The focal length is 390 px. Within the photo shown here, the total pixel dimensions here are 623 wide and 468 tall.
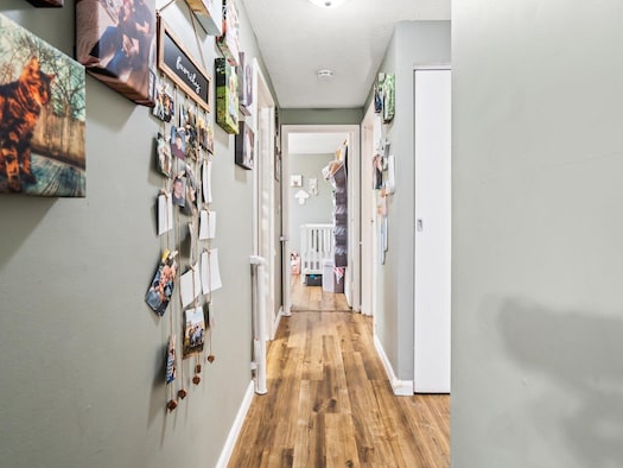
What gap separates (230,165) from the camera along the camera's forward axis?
5.93ft

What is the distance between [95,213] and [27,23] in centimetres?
31

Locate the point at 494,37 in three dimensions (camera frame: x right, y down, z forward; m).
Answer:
(0.39, -0.42, 0.82)

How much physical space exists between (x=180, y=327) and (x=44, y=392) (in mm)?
556

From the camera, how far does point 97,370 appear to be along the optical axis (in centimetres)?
74

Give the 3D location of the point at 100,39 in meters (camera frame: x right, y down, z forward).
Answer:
(-0.35, -0.33, 0.66)

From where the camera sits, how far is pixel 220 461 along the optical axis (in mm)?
1620

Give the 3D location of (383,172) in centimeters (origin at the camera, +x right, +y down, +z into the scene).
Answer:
(54, -46, 291)

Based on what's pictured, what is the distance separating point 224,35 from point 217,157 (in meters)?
0.50

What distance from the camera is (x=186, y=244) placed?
3.94 ft

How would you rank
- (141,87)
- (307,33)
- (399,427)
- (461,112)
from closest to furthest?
(141,87)
(461,112)
(399,427)
(307,33)

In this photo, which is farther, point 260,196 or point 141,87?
point 260,196

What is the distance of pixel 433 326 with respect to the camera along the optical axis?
7.93ft

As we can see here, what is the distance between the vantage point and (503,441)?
78 centimetres

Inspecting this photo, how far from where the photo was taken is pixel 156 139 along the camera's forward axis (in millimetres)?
976

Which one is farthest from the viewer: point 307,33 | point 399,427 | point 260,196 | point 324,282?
point 324,282

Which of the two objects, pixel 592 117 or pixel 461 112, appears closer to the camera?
pixel 592 117

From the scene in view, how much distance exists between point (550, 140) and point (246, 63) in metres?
1.77

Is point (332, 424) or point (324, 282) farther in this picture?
point (324, 282)

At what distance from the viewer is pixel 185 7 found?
1.20 m

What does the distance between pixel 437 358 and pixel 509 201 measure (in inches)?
74.8

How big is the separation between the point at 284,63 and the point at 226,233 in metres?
1.87

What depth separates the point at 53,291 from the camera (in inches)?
24.2
